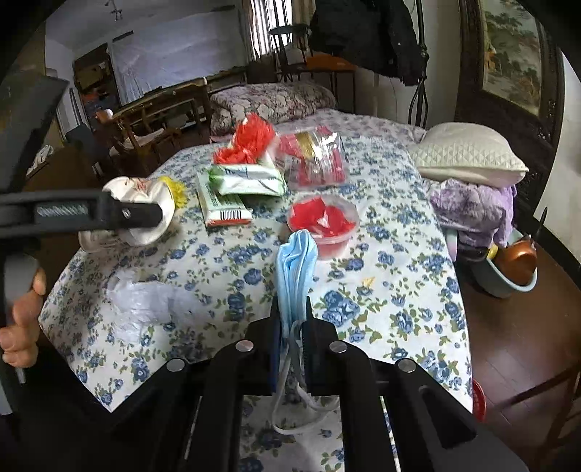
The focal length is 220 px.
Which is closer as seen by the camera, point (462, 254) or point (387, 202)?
point (387, 202)

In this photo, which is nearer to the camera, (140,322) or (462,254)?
(140,322)

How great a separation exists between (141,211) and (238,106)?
48.93 inches

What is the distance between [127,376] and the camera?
0.12 meters

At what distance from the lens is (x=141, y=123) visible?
133.1 cm

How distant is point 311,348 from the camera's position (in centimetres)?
8.1

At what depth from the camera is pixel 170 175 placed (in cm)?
35.7

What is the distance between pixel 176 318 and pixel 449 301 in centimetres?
21.0

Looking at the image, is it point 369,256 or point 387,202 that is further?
point 387,202

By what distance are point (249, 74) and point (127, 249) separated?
3545 mm

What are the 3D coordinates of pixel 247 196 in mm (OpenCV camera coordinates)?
(-51, -59, 251)

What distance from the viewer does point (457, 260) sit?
435mm

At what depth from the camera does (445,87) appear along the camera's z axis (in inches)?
31.01

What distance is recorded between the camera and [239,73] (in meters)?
2.60

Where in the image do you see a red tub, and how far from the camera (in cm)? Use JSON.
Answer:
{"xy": [324, 223], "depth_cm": 16.6}

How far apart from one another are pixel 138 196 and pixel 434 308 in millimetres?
246

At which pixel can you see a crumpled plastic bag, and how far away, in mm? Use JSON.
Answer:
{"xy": [142, 305], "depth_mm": 128}

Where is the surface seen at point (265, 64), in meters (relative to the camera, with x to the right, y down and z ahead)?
(-0.335, -2.394, 2.191)

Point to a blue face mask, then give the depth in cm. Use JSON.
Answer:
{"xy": [296, 260], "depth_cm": 12.1}

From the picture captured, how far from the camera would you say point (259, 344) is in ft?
0.27
